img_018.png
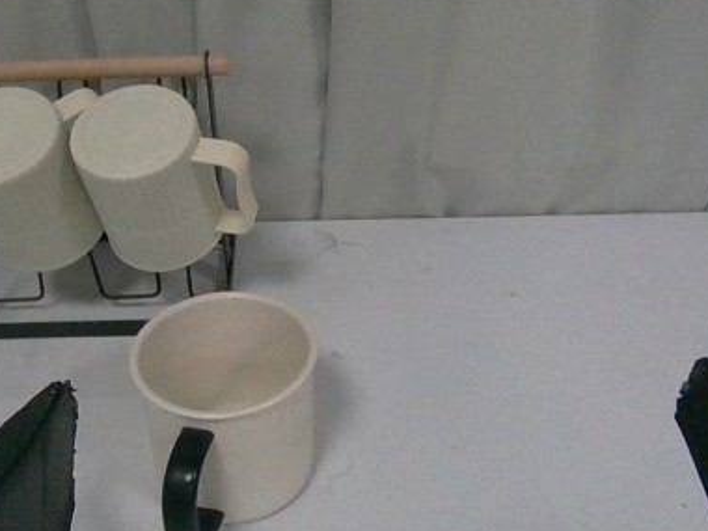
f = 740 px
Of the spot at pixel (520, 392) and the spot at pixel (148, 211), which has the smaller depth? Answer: The spot at pixel (148, 211).
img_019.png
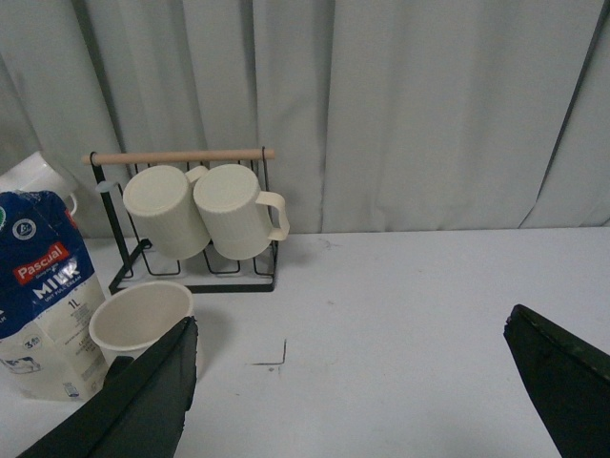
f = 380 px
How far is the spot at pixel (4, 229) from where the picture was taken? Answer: Approx. 288mm.
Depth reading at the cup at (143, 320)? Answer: Approx. 419mm.
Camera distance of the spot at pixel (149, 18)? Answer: Approx. 451mm.
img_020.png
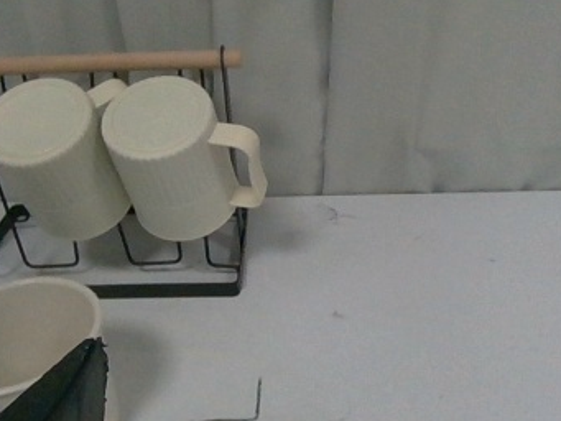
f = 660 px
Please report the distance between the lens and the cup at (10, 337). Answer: Approx. 420mm.
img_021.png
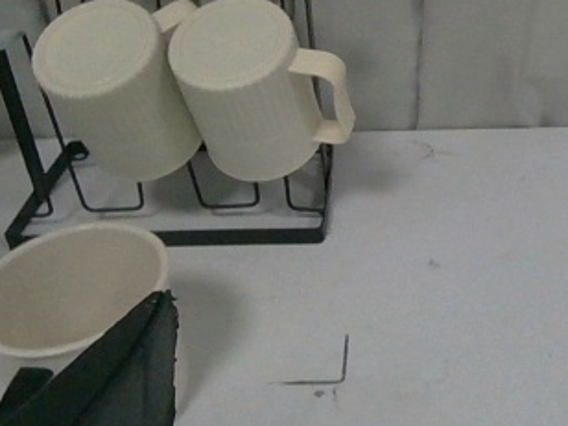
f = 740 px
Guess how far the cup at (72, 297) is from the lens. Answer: Approx. 448mm.
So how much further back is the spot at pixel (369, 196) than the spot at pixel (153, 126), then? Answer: Approx. 118mm.
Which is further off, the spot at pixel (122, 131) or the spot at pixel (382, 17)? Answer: The spot at pixel (382, 17).
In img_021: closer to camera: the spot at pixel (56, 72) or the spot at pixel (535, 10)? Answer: The spot at pixel (56, 72).
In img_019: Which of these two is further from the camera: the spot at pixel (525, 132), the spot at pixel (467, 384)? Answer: The spot at pixel (525, 132).
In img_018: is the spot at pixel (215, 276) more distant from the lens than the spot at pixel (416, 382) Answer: Yes.
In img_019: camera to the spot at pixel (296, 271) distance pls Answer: Approx. 563mm.
